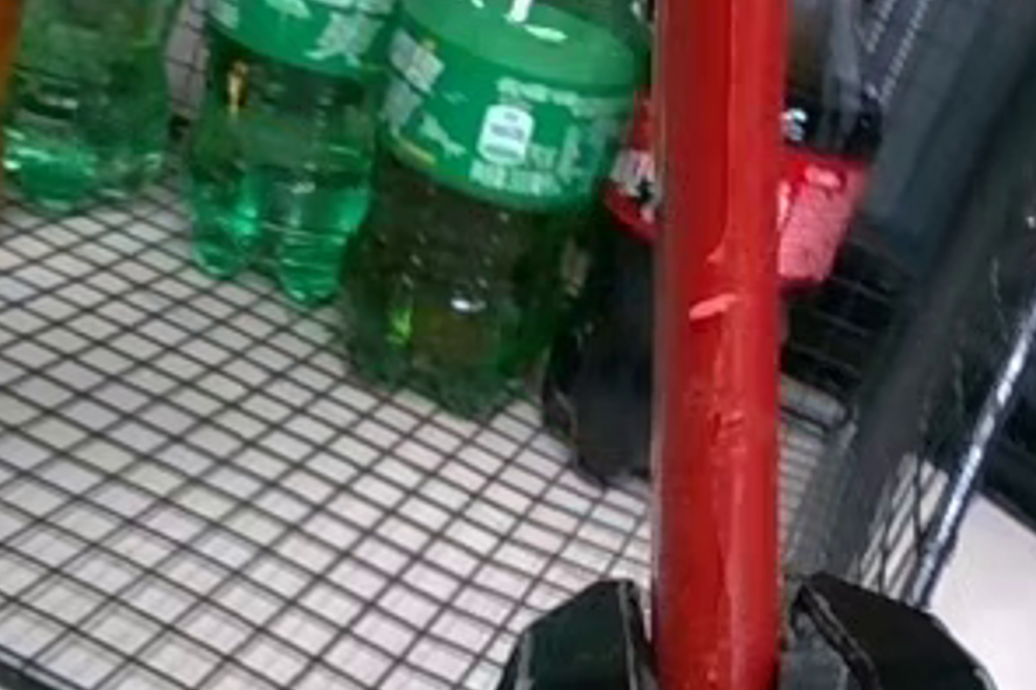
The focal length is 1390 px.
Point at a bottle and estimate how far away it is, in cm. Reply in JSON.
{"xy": [519, 43], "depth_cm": 31.5}
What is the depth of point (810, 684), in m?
0.082
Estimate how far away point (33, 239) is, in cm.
37.4
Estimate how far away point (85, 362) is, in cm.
32.9
